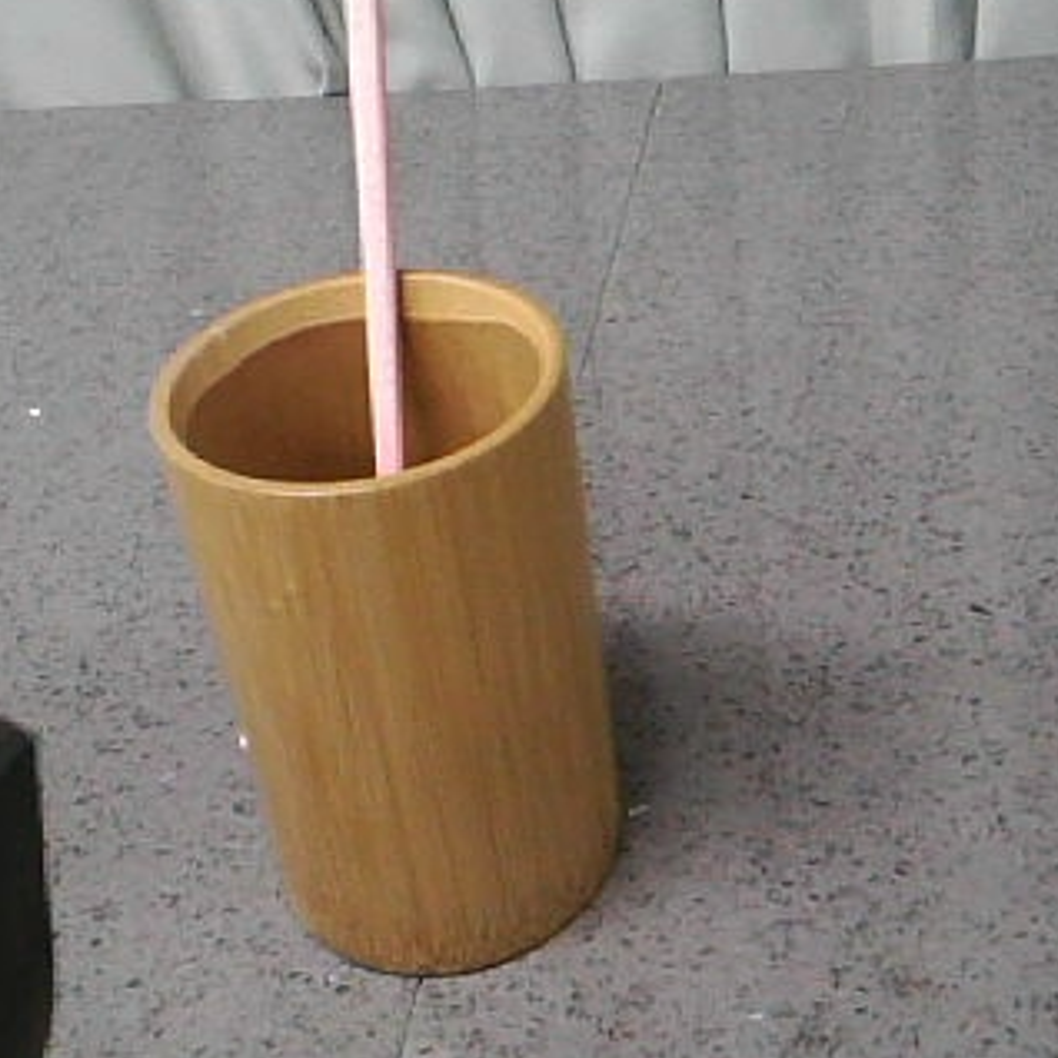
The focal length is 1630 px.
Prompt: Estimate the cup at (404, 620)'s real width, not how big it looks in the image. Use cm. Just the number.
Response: 7.5

